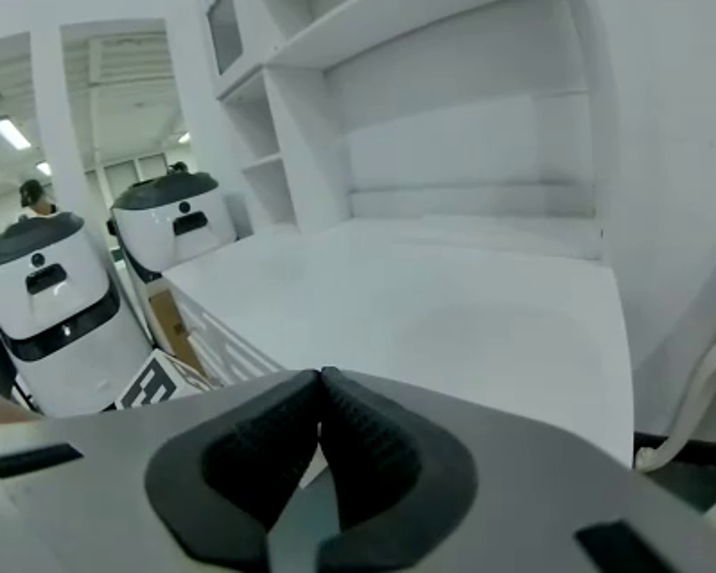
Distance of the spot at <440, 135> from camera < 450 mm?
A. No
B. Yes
A
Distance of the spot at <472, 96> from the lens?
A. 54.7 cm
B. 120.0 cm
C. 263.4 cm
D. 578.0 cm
A
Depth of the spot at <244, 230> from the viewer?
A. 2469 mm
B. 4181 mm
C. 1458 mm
C
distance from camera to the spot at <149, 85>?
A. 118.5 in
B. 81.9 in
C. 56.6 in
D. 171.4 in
B
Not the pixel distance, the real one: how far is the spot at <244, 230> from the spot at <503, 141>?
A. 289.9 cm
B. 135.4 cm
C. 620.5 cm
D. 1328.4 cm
B
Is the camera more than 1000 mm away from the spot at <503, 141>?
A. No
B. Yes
A
